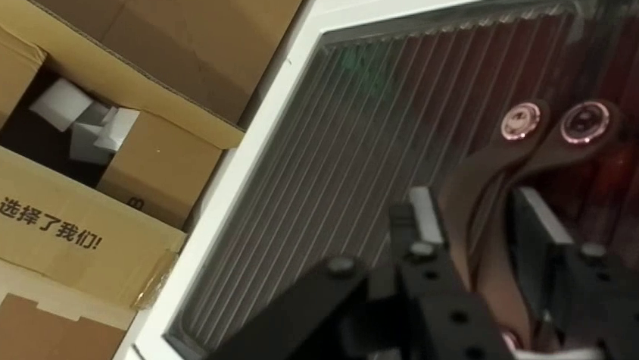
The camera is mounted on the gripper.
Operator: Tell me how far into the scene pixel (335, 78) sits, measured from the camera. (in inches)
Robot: The camera sees pixel (335, 78) at a depth of 11.5 inches.
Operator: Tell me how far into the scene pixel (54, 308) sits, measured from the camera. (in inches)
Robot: The camera sees pixel (54, 308) at a depth of 38.4 inches.
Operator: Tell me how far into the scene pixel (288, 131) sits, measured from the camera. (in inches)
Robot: The camera sees pixel (288, 131) at a depth of 12.0 inches.
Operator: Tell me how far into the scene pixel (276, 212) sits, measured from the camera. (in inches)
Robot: The camera sees pixel (276, 212) at a depth of 10.8 inches.
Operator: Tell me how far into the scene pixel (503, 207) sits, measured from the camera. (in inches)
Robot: The camera sees pixel (503, 207) at a depth of 6.5 inches.
